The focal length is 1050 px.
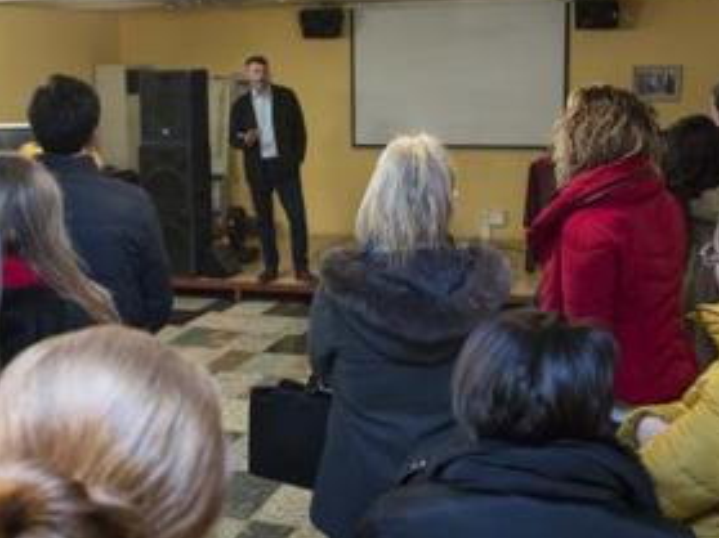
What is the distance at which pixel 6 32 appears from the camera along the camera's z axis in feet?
27.4

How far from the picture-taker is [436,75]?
9.28 meters

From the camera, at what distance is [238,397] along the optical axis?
5.01 metres

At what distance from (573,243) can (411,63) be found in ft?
23.3

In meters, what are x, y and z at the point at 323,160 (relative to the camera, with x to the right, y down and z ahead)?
(-0.34, -1.00, 9.72)

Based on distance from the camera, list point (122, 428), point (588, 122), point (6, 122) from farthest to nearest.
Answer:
point (6, 122) → point (588, 122) → point (122, 428)

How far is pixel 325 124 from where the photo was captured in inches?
380

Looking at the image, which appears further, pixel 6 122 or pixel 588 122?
pixel 6 122

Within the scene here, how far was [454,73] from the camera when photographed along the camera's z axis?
9.26 m

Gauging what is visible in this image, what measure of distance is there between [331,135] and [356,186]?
0.53 m

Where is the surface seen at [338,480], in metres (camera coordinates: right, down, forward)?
(-0.05, 0.43, 2.18)

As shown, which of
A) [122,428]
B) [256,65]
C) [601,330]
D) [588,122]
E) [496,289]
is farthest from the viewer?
[256,65]

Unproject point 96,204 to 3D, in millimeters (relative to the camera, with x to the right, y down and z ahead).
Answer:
(-638, -156, 2488)

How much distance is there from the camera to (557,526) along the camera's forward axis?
4.52 ft

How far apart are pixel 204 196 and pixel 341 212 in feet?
7.96

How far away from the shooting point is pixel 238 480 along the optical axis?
4022 mm

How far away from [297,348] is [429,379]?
3931 millimetres

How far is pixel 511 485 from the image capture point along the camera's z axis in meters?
1.39

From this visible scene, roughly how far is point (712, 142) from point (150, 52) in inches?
298

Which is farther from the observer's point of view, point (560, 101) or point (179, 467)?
point (560, 101)

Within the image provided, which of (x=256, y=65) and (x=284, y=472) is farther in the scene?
(x=256, y=65)

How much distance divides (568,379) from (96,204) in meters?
1.43

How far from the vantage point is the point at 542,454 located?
55.3 inches
